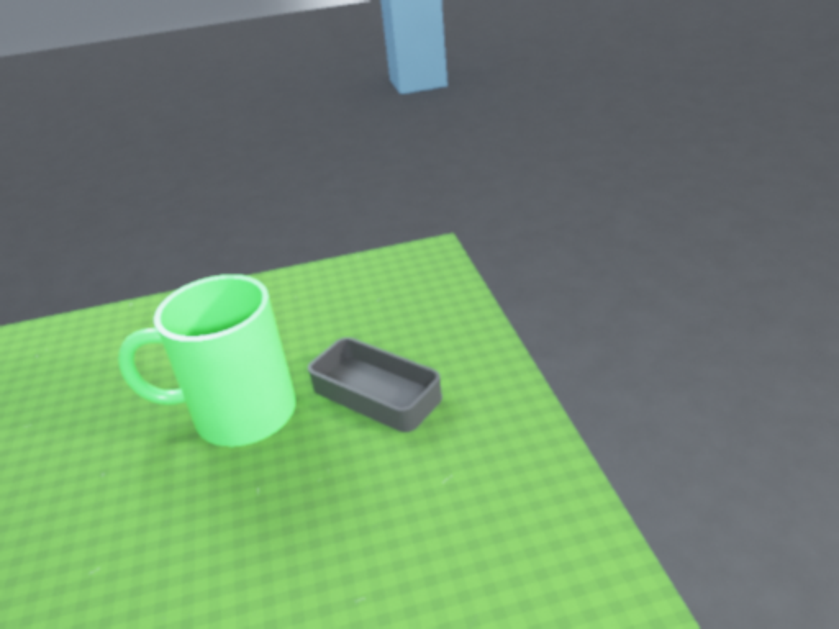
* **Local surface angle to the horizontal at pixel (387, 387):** 0 deg
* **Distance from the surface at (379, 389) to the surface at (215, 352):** 13 centimeters
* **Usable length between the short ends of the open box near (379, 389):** 9 centimeters
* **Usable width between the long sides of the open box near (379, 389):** 4 centimeters
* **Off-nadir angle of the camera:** 55 deg
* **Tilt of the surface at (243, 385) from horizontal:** 90 deg
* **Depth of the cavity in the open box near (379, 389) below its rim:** 2 centimeters
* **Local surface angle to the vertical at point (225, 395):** 0 deg
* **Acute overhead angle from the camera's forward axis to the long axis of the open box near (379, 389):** 51 deg
